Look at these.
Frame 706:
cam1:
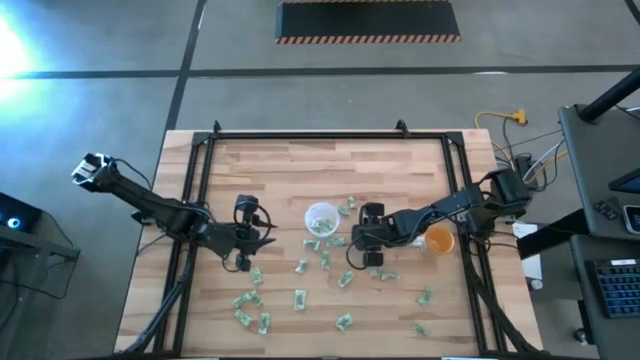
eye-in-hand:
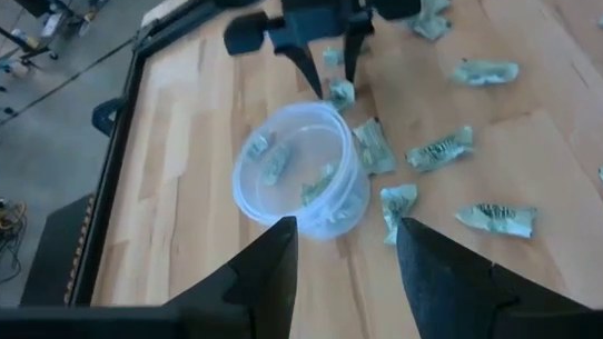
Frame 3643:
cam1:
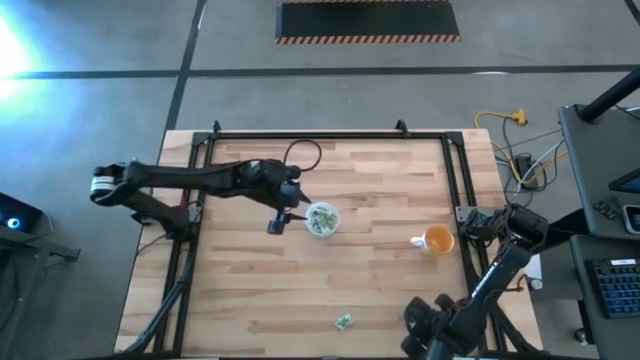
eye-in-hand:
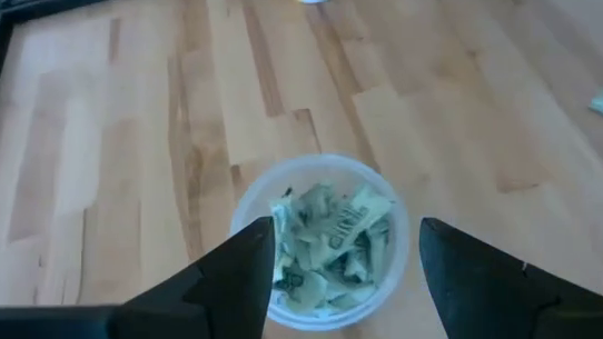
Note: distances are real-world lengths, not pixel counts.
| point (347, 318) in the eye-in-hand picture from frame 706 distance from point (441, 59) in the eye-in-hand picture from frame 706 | 26 centimeters |
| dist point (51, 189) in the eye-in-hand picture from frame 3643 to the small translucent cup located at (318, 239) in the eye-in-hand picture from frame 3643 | 30 centimeters |
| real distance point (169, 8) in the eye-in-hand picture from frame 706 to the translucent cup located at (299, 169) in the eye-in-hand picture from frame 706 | 54 centimeters |
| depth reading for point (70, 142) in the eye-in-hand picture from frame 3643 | 39 centimeters |
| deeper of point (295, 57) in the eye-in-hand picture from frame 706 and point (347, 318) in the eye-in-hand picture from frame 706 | point (295, 57) in the eye-in-hand picture from frame 706 |
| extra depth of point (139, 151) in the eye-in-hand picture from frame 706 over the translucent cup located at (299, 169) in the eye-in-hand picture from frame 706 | 18 centimeters |
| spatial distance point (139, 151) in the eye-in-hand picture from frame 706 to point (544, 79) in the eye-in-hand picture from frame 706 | 53 centimeters |
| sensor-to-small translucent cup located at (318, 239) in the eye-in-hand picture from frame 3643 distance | 21 centimeters |
